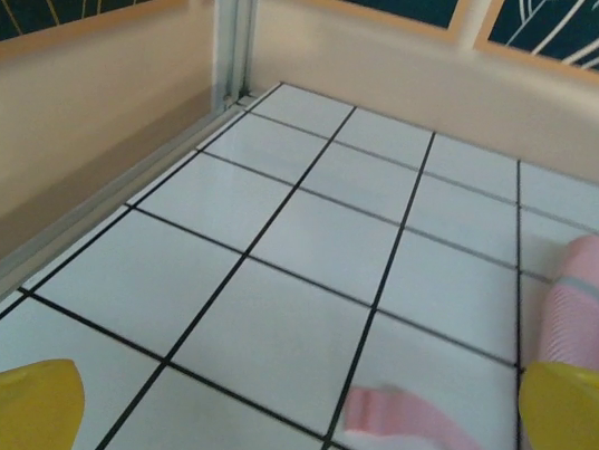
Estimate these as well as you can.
Is the camera closer to point (183, 31) than to point (113, 417)? (Y/N)
N.
Which is closer: point (421, 89), point (15, 337)?
point (15, 337)
Distance, point (343, 146) to point (421, 89)? I need it in meters.
0.125
does point (373, 149) sit further than 0.27 metres away from the lens
(Y/N)
Y.
What's the camera depth reading for point (343, 146)? I need it in meters.
0.467
Give me the range from the camera to point (397, 132). I need it in meters.
0.511
